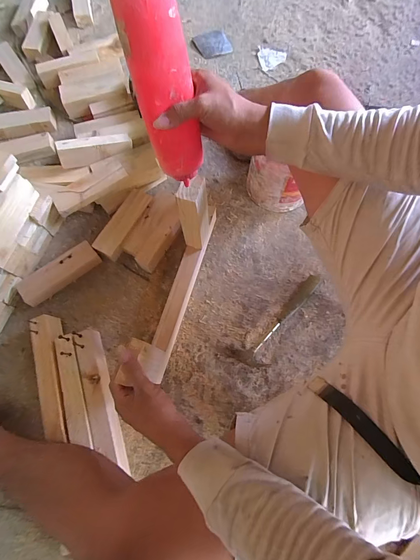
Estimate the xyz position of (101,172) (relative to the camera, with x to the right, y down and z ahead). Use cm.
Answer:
(-27.9, -27.8, 74.6)

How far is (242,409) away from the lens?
62.7cm

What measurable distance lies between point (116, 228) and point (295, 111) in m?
0.515

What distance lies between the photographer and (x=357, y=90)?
0.953m

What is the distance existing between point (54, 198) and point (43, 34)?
732mm

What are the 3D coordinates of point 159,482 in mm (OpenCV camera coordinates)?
(-71, 288, 412)

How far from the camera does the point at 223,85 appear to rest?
1.232 ft

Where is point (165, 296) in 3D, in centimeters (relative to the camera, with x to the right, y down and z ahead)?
(-10.9, 4.1, 71.7)

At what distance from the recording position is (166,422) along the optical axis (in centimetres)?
36.1

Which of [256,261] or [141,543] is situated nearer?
[141,543]

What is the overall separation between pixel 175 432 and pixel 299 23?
4.557 ft

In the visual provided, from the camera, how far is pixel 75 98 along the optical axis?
34.26 inches

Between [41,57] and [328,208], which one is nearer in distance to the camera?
[328,208]

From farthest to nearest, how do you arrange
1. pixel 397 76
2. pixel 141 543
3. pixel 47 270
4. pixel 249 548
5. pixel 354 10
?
pixel 354 10 → pixel 397 76 → pixel 47 270 → pixel 141 543 → pixel 249 548

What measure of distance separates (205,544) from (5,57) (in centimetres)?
140.3

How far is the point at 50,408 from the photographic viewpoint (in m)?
0.556

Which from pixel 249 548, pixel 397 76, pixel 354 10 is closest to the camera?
pixel 249 548

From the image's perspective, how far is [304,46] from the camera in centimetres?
102.0

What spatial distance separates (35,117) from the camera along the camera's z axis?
871mm

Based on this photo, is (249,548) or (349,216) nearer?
(249,548)

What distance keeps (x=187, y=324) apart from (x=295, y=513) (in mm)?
440

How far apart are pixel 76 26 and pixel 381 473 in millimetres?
1570

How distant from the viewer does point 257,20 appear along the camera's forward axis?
1079 mm
